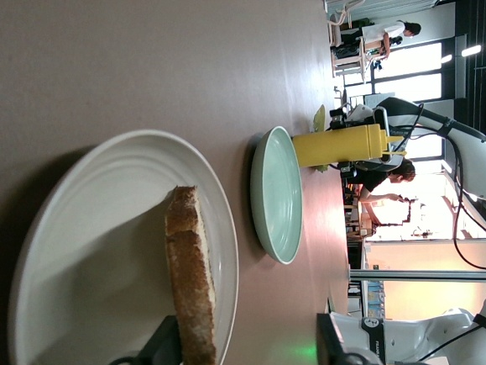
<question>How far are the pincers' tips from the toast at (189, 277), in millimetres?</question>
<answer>48 millimetres</answer>
